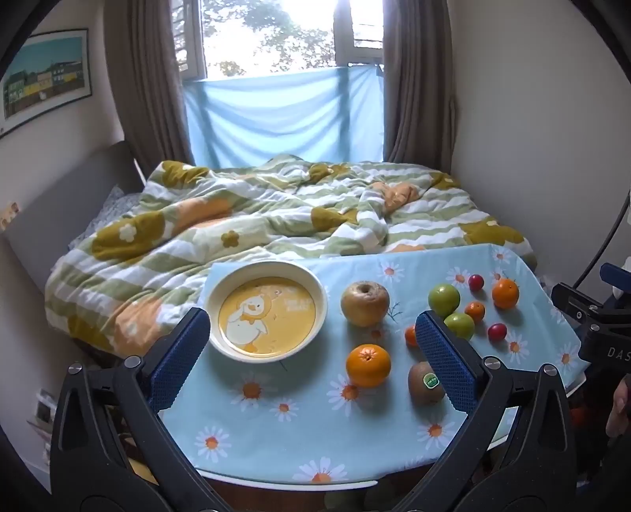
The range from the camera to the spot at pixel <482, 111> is 35.2 inches.
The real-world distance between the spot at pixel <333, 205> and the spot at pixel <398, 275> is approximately 24.4 inches.
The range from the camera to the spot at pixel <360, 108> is 55.1 inches.
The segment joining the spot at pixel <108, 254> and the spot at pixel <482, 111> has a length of 70.9 inches.
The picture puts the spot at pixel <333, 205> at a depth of 39.9 inches.
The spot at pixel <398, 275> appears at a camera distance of 17.2 inches.
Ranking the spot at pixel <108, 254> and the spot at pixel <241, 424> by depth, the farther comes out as the spot at pixel <108, 254>.
